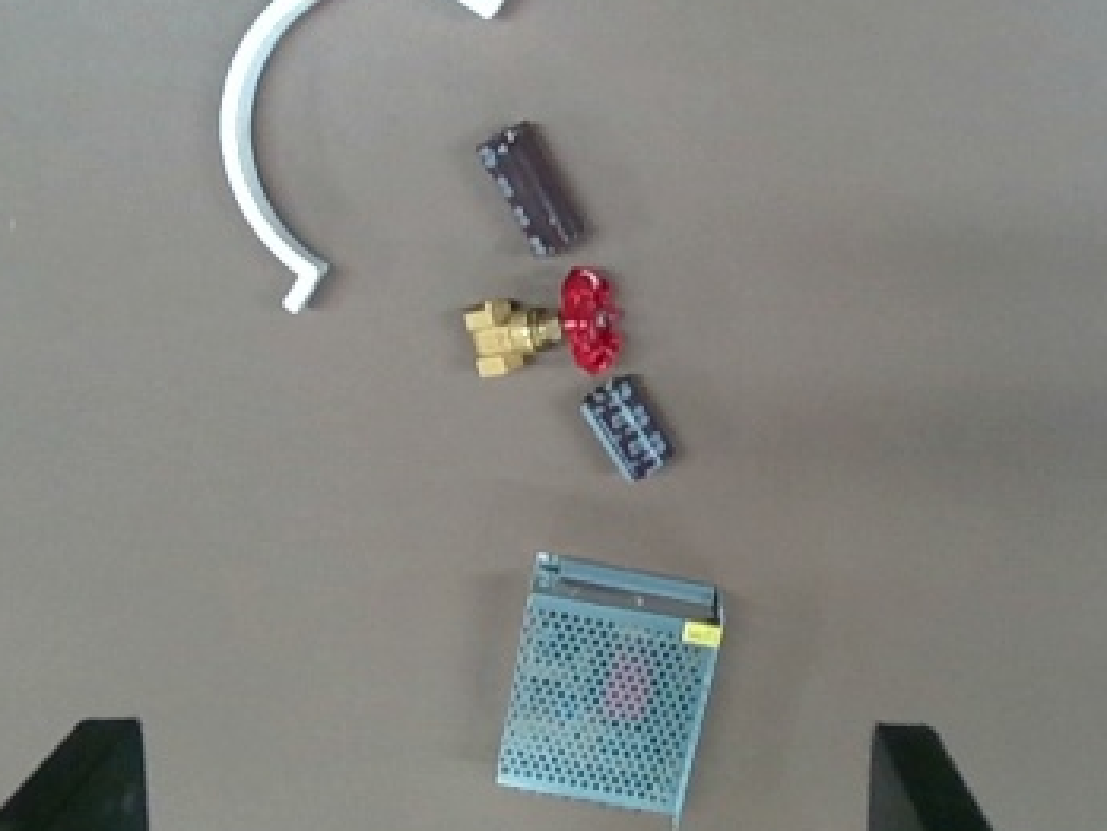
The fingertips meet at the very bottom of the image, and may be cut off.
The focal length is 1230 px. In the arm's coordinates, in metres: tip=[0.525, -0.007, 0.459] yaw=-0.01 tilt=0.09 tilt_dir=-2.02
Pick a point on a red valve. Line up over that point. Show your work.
Red valve: pixel (591, 331)
Going straight down, the gripper lands at: (595, 309)
Offset right in the image ≈ -0.002 m
Offset up in the image ≈ -0.010 m
Image right, in the arm's axes = (cos(yaw), sin(yaw)) = (cos(-0.01), sin(-0.01)) = (1.000, -0.010)
Image up, in the arm's axes = (-sin(yaw), cos(yaw)) = (0.010, 1.000)
Move = offset right × image right + offset up × image up = -0.002 × (1.000, -0.010) + (-0.010) × (0.010, 1.000) = (-0.002, -0.010) m
Target = tip + move = (0.525, -0.007) + (-0.002, -0.010) = (0.523, -0.017) m
Length of the move = √((-0.002)² + (-0.010)²) = 0.010 m
Lined up to begin with (within 0.02 m)? 0.010 < 0.02, so yes
